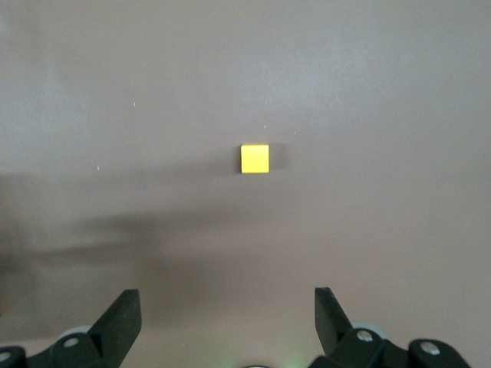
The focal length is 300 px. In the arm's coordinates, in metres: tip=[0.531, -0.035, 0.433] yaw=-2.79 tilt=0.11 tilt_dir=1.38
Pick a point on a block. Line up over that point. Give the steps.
Block: at (255, 159)
Spot straight below the gripper: (252, 169)
Gap right in the picture: about 0.008 m
Gap up in the picture: about 0.027 m
Picture right, in the arm's axes = (cos(yaw), sin(yaw)) = (cos(-2.79), sin(-2.79)) = (-0.939, -0.344)
Picture up, in the arm's axes = (-sin(yaw), cos(yaw)) = (0.344, -0.939)
Move = gap right * picture right + gap up * picture up = 0.008 * (-0.939, -0.344) + 0.027 * (0.344, -0.939) = (0.002, -0.028) m
Target = tip + move = (0.531, -0.035) + (0.002, -0.028) = (0.533, -0.063) m
Distance to move = sqrt(0.002^2 + (-0.028)^2) = 0.028 m
Lined up already (within 0.02 m)? 0.028 >= 0.02, so no
